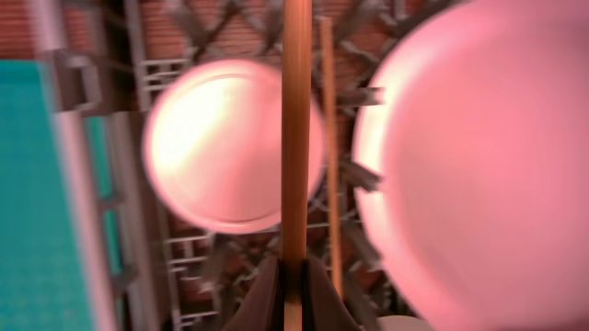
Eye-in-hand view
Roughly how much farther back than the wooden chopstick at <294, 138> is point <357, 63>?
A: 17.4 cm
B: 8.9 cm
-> A: 17.4 cm
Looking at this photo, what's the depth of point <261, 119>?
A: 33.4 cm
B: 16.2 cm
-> B: 16.2 cm
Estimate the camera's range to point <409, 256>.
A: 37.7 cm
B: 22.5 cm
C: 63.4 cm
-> B: 22.5 cm
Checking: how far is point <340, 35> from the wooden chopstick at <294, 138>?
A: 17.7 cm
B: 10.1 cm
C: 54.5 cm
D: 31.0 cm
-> A: 17.7 cm
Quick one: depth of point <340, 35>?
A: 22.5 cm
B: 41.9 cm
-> A: 22.5 cm
